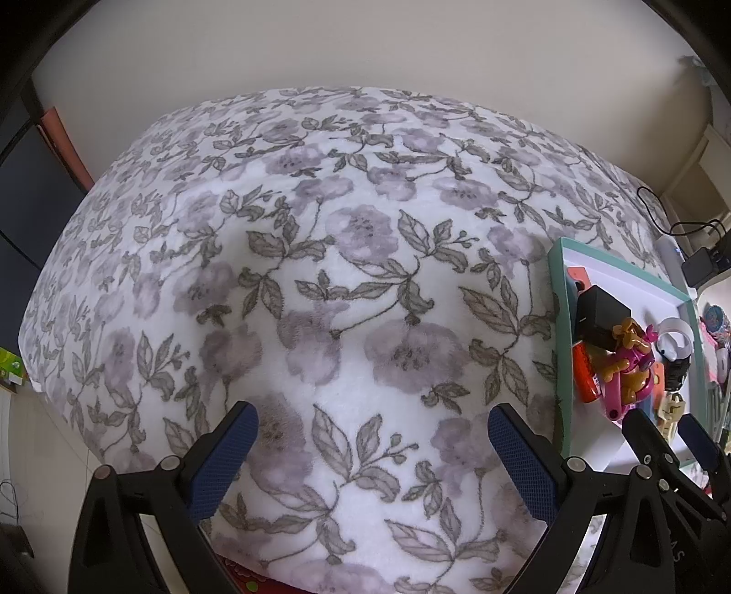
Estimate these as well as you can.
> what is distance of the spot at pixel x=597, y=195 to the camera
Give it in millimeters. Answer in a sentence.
The spot at pixel x=597, y=195 appears at a camera distance of 290 mm.
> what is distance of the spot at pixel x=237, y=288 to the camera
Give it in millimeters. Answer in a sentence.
The spot at pixel x=237, y=288 appears at a camera distance of 232 mm.
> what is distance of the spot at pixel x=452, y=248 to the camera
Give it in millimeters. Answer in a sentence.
The spot at pixel x=452, y=248 appears at a camera distance of 246 mm.
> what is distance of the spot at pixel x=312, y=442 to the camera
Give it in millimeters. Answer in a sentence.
The spot at pixel x=312, y=442 appears at a camera distance of 184 mm.
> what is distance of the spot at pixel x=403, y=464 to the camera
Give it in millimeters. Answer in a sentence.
The spot at pixel x=403, y=464 appears at a camera distance of 179 mm.
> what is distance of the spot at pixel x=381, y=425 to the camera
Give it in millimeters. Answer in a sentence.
The spot at pixel x=381, y=425 appears at a camera distance of 190 mm.
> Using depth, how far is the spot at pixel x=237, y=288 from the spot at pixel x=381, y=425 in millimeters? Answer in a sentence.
Measured point to point, the spot at pixel x=237, y=288 and the spot at pixel x=381, y=425 are 169 mm apart.
